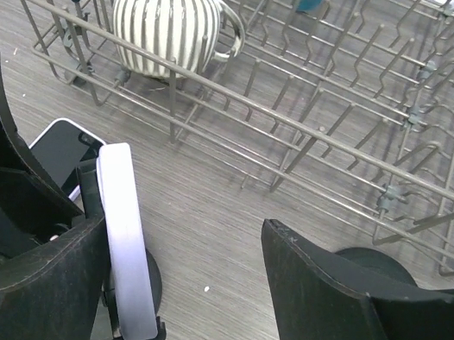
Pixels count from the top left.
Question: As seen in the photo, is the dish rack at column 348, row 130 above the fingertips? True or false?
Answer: True.

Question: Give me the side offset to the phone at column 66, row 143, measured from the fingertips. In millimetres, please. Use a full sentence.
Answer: Measured sideways from the fingers, the position of the phone at column 66, row 143 is 134 mm to the left.

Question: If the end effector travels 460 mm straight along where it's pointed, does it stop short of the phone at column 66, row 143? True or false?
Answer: False

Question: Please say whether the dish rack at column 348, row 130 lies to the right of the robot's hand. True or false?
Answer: True

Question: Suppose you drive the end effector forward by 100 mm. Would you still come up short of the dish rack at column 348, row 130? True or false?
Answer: True

